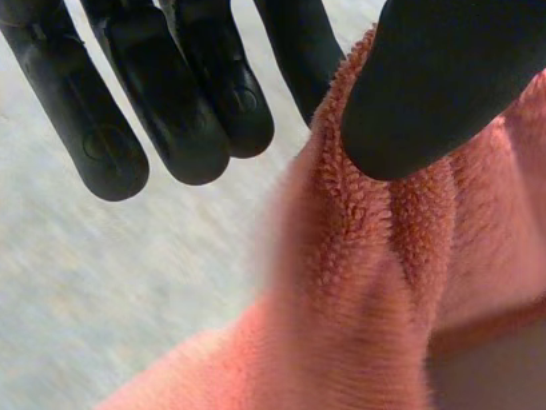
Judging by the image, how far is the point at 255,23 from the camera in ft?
2.149

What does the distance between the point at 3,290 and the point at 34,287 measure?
3.3 centimetres

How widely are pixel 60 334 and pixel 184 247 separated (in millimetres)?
174

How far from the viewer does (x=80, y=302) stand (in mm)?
612

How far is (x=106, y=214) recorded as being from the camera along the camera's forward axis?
616 millimetres

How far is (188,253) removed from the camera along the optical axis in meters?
0.641

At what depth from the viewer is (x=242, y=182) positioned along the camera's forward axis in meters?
0.655

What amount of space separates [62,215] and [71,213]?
0.011 m

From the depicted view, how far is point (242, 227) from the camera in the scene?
2.151 feet

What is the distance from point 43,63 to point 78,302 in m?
0.544

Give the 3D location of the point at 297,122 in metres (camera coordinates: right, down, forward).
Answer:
(0.030, -0.106, 0.670)

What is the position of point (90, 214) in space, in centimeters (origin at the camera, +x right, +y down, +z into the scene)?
(-21.6, 1.1, 61.2)

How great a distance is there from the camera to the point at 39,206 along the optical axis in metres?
0.598

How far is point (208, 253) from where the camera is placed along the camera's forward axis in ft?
2.121

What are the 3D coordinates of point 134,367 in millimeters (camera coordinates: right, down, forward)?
(-166, 194, 628)

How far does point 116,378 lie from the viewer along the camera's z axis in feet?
2.045
